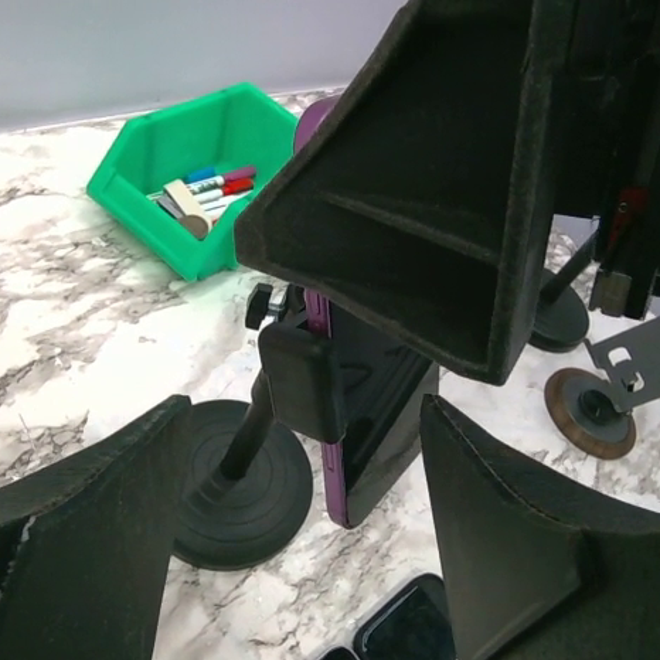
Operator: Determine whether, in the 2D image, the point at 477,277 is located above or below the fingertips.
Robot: above
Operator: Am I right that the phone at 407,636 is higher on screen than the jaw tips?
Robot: no
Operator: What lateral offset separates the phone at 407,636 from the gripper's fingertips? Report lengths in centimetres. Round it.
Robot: right by 5 centimetres
